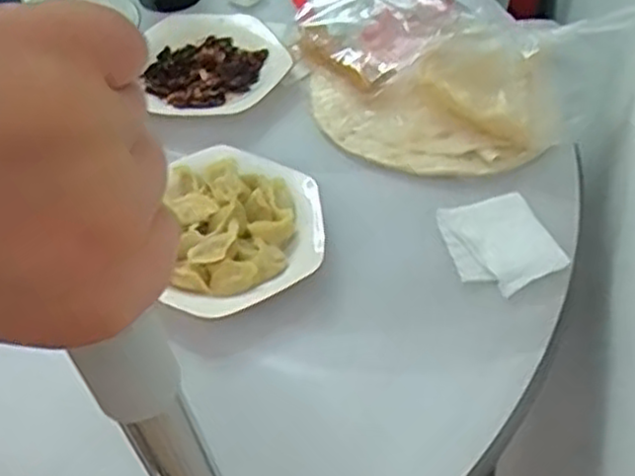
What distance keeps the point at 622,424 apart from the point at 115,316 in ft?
1.973

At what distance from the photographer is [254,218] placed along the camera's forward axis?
70.4cm

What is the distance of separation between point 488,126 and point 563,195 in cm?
10.0

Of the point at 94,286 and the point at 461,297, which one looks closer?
the point at 94,286

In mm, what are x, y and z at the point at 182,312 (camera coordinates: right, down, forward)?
(-120, 66, 656)

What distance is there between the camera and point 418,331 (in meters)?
0.672

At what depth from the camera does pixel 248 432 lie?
599 mm

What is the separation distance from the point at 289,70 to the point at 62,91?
2.501 feet

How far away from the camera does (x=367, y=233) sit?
2.440 ft

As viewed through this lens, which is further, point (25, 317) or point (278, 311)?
point (278, 311)

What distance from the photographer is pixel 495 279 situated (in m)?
0.701

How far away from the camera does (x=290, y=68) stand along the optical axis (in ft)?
2.883

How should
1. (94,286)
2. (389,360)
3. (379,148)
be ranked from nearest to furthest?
(94,286)
(389,360)
(379,148)

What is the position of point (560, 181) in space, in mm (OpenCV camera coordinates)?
(246, -59, 782)

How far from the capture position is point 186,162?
2.432ft

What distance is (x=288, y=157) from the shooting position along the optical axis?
80.7 centimetres

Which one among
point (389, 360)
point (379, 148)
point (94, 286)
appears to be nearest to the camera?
point (94, 286)

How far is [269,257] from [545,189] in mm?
298

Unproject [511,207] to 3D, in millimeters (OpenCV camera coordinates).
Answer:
(187, -30, 742)

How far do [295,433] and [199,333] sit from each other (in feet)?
0.406

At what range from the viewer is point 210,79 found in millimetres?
875

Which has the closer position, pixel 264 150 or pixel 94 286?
pixel 94 286

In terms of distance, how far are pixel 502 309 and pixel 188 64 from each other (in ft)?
1.553
